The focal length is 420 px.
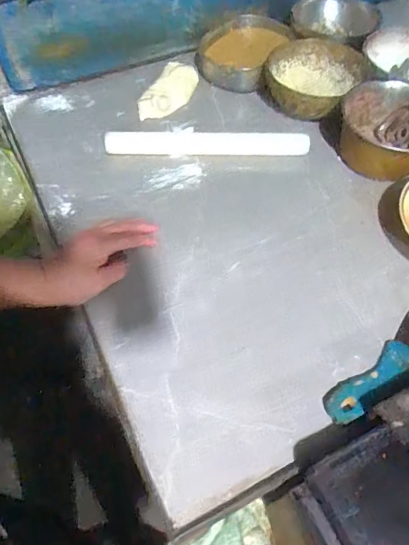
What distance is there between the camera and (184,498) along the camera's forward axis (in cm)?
44.1

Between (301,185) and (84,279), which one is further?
(301,185)

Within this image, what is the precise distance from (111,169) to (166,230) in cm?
13.3

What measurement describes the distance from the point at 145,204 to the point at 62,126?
20.2 cm

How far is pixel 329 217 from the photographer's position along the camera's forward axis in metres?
0.543

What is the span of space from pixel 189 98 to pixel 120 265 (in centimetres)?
35.1

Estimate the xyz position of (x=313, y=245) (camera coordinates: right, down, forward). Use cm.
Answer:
(13.6, -3.3, 51.5)

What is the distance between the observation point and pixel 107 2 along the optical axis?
0.651 metres

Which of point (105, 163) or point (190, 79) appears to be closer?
point (105, 163)

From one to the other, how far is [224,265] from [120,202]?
17.1cm

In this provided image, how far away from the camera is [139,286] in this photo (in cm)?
47.4

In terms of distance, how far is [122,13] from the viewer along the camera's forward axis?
2.223 feet

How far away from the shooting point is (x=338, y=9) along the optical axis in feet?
2.411

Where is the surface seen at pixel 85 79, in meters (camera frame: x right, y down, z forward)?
(-0.200, -0.324, 0.697)

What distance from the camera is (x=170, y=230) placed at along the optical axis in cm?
53.5

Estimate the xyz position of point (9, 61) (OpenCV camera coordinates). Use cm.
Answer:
(-30.3, -32.9, 64.5)

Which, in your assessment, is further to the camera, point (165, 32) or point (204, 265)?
point (165, 32)

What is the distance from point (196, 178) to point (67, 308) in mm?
258

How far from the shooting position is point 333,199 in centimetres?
56.7

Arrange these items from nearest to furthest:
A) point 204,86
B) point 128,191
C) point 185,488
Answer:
point 185,488 → point 128,191 → point 204,86

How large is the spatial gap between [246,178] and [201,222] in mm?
103

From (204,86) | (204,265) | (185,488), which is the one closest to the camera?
(185,488)

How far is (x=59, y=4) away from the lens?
2.009 feet
